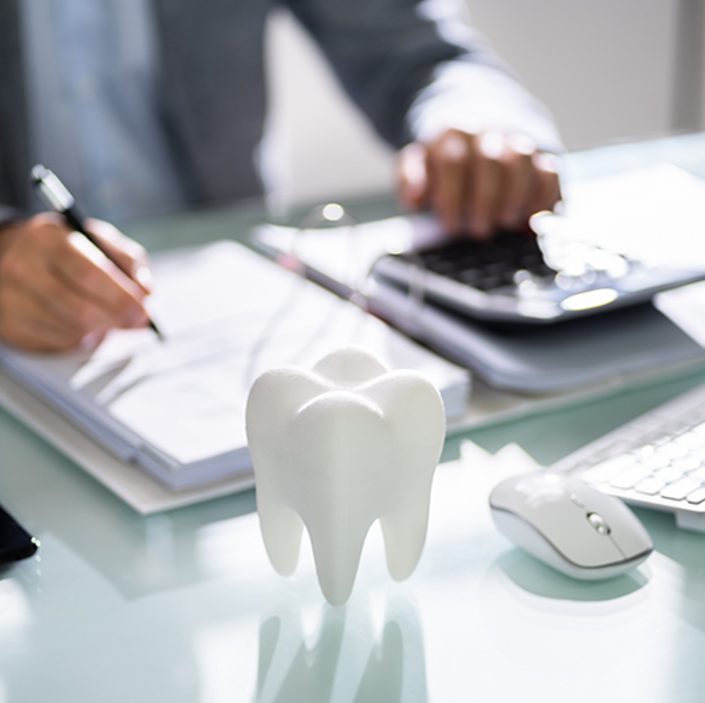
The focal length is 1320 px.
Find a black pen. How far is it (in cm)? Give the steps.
Pixel: (68, 212)
Endpoints: (35, 166), (163, 338)
Apparent size = √((163 − 35)² + (338 − 166)²) = 214 px
Actual size ≈ 12.8 cm
Depth = focal length × actual size ÷ apparent size = 1320 × 12.8 ÷ 214 = 79.0 cm
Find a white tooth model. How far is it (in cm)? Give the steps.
Pixel: (344, 462)
Endpoints: (338, 604), (346, 348)
Apparent size = √((346 − 338)² + (604 − 348)²) = 256 px
Actual size ≈ 10.9 cm
Depth = focal length × actual size ÷ apparent size = 1320 × 10.9 ÷ 256 = 56.2 cm
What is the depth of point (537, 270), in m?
0.821
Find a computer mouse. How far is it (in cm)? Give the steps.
Pixel: (569, 525)
Endpoints: (491, 493), (647, 556)
Apparent size = √((647 − 491)² + (556 − 493)²) = 168 px
Actual size ≈ 7.6 cm
Depth = focal length × actual size ÷ apparent size = 1320 × 7.6 ÷ 168 = 59.7 cm
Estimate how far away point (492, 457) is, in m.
0.694
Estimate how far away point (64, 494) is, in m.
0.667
